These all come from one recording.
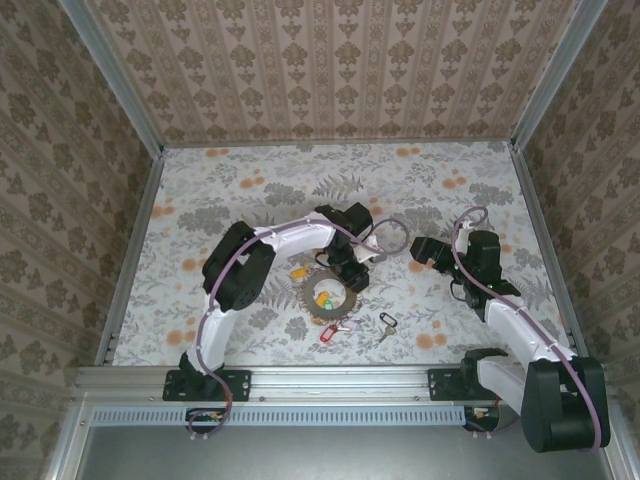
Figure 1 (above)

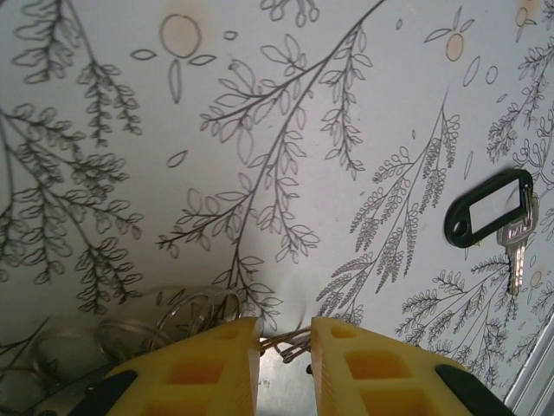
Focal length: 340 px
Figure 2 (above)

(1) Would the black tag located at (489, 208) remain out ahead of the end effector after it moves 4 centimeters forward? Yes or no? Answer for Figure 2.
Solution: Yes.
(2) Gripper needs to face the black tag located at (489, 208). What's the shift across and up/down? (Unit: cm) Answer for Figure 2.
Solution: right by 8.5, up by 1.1
